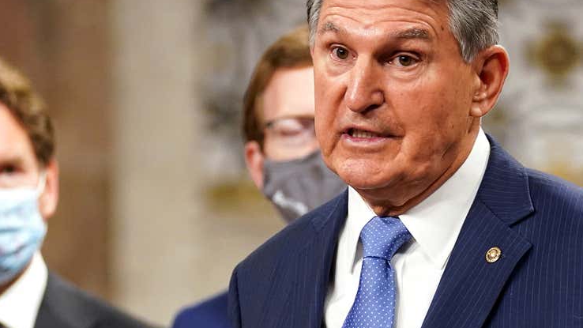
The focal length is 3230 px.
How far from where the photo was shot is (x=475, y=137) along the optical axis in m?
5.22

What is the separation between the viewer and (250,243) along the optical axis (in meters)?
13.5

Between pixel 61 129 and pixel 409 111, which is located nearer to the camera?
pixel 409 111

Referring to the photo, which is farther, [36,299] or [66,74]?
[66,74]

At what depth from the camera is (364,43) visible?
4881mm

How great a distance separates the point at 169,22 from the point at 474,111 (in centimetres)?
853

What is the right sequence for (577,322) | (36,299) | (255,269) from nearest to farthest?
(577,322) < (255,269) < (36,299)

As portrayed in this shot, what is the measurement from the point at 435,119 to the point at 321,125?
0.19 m

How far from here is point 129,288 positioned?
43.4 ft

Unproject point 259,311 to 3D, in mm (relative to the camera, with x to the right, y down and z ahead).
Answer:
(-53, 247, 5408)

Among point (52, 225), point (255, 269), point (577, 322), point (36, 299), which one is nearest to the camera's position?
point (577, 322)

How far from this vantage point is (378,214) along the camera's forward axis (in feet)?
17.0

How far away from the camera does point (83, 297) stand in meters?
7.69

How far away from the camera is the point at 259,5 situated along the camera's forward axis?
1426 centimetres

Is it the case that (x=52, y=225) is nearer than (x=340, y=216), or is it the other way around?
(x=340, y=216)

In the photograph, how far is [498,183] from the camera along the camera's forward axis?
16.8ft

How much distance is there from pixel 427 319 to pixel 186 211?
8541 millimetres

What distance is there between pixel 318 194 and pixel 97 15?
5585 mm

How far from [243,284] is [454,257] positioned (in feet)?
2.42

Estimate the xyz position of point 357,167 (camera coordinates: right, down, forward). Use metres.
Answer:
(0.10, 0.01, 4.94)

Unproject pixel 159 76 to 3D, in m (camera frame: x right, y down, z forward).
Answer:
(-0.55, -0.37, 13.54)

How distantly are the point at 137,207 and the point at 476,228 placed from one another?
8352mm

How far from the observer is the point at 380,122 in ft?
16.1
